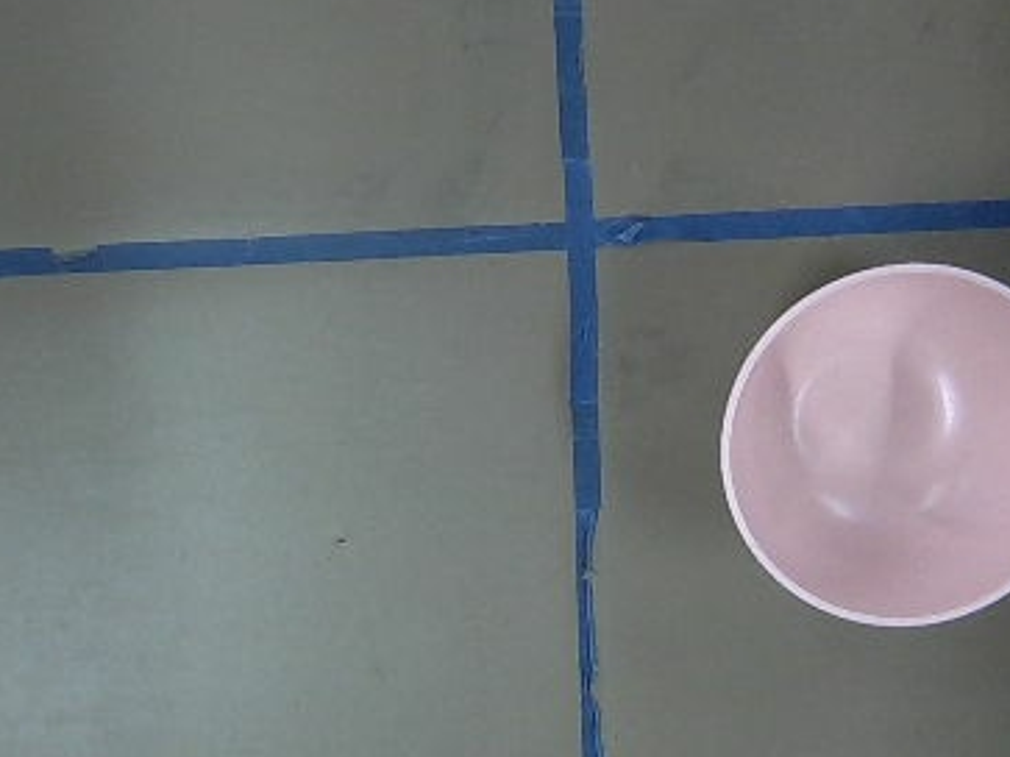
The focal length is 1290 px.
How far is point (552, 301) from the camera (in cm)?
46.1
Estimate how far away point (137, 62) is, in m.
0.449
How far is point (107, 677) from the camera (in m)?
0.485
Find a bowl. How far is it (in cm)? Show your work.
Position in the image: (908, 435)
Opposite edges: (907, 265), (907, 624)
Apparent span = 624 - 265 = 359 px
Physical span ≈ 12.2 cm
Depth = focal length × physical span / apparent span = 1290 × 12.2 / 359 = 43.8 cm
